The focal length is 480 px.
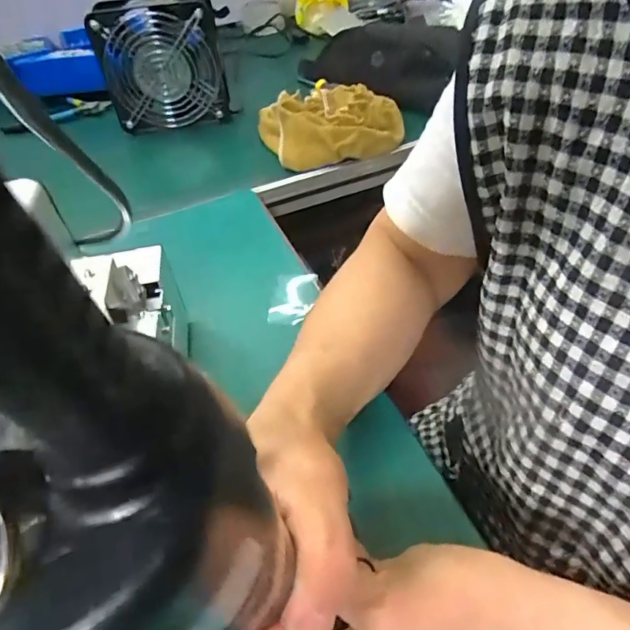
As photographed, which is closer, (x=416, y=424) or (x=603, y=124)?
(x=603, y=124)

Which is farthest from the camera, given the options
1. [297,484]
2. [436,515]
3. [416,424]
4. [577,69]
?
[416,424]

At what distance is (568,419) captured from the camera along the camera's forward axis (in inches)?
9.79

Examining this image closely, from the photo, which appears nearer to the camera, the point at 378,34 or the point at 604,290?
the point at 604,290

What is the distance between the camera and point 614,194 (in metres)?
0.207

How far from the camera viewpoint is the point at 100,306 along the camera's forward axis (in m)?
0.269

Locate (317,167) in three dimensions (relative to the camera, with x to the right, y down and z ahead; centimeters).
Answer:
(0.2, -17.0, 54.6)

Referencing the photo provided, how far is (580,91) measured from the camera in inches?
8.02

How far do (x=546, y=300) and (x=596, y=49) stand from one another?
0.375 feet

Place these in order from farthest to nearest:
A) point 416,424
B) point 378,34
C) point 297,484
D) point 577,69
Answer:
point 378,34, point 416,424, point 577,69, point 297,484

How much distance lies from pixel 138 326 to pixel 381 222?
0.593 ft

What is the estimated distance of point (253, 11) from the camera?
0.928m

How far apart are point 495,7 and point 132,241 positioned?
403 mm

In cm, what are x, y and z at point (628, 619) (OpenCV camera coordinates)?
(12.3, 11.9, 19.2)

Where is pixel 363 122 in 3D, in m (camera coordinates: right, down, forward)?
(0.056, -0.224, 0.551)

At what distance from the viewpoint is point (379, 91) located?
61.0 centimetres

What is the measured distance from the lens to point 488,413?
13.77 inches

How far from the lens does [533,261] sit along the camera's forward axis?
26.3 cm

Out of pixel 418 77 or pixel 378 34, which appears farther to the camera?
pixel 378 34

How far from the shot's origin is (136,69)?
0.596 meters

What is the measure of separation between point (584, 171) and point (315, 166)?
36.9 cm

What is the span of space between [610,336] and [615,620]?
4.50 inches

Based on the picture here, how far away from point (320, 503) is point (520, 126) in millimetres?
189
